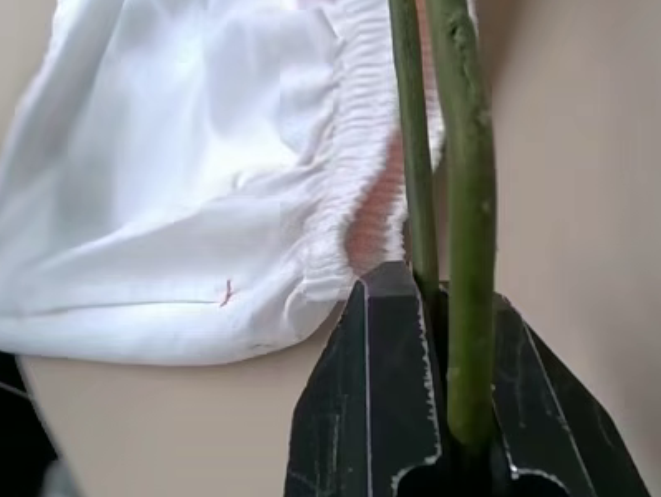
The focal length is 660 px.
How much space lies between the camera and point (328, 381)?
0.217 ft

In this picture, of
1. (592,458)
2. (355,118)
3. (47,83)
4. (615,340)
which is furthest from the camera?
(47,83)

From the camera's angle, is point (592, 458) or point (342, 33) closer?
point (592, 458)

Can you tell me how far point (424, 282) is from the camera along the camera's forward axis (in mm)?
82

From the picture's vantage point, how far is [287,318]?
0.652ft

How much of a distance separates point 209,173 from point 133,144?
0.080 metres

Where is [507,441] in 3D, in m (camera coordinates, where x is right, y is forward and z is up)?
(0.016, 0.058, -0.018)

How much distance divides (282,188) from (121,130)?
0.152 meters

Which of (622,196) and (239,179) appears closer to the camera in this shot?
(622,196)

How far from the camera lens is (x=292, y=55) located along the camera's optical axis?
22.7 centimetres

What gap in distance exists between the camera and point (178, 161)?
28.3 cm

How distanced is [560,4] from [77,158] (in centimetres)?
27.8

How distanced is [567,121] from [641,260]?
4.1cm

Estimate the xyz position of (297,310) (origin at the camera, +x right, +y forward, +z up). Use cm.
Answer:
(-0.9, 19.6, -1.8)

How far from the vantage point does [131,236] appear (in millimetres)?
292

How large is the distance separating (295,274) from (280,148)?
49mm

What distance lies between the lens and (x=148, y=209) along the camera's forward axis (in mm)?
291

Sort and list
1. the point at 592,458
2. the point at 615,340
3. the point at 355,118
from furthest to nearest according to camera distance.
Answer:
1. the point at 355,118
2. the point at 615,340
3. the point at 592,458

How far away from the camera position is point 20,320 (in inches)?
13.11

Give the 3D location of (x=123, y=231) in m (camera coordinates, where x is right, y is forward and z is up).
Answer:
(-0.092, 0.299, 0.008)

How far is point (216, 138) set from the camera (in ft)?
0.859
